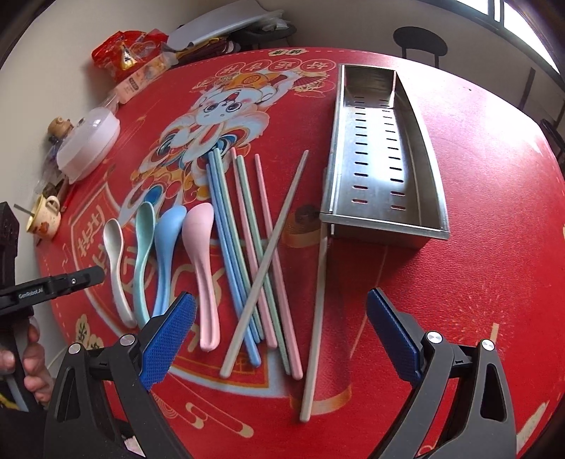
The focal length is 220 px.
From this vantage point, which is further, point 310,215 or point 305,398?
point 310,215

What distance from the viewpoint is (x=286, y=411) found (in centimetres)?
12.7

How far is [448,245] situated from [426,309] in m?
0.063

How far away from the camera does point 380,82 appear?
251mm

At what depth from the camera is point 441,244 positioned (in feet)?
0.507

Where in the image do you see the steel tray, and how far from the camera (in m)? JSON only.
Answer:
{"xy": [384, 211], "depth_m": 0.179}

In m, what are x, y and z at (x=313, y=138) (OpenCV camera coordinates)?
(0.041, -0.114, 0.236)

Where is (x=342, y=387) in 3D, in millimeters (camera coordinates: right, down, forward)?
(48, 113, 128)

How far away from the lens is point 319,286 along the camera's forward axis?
0.529 ft

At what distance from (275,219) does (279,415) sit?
6.71 inches

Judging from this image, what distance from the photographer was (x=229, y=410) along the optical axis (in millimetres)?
134

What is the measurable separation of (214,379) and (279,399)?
57mm

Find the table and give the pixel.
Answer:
(476,176)

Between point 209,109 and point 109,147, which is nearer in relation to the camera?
point 209,109

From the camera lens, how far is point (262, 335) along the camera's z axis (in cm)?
15.4

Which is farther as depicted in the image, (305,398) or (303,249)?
(303,249)

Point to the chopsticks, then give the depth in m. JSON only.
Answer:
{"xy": [244, 226], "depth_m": 0.197}

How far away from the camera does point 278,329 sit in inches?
6.05

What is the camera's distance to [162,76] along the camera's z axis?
0.569 m

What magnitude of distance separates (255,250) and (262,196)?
5.5 cm
